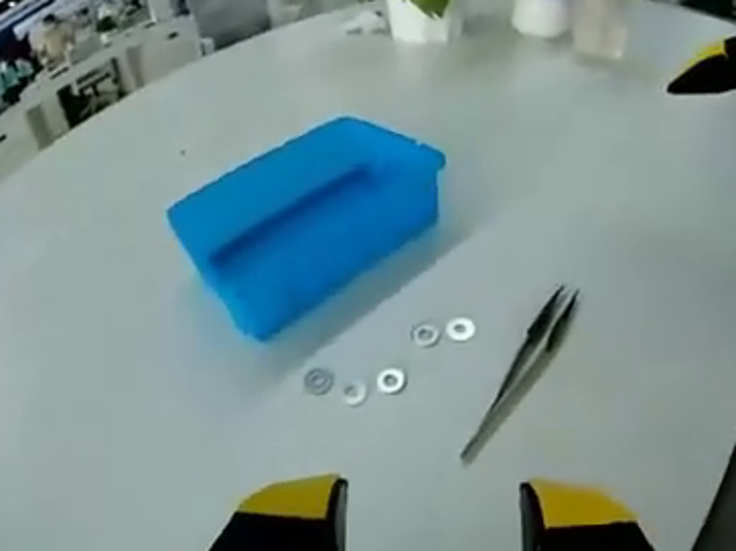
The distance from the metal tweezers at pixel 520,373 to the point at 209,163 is 400 mm.
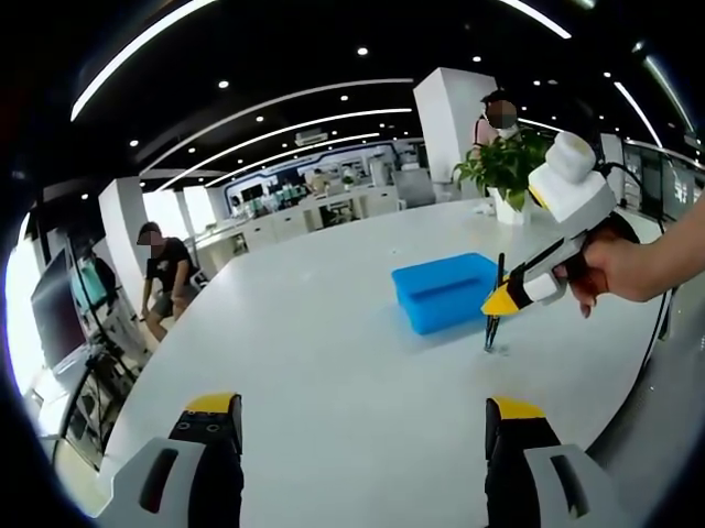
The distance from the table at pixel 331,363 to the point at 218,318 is 373 mm.
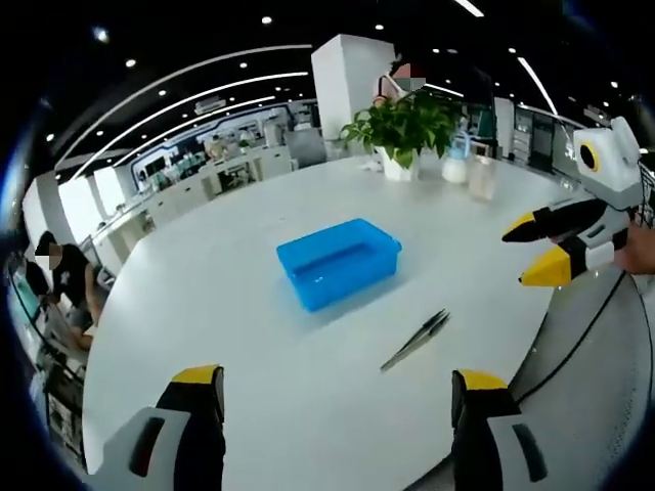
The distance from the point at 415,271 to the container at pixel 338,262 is 135 mm.
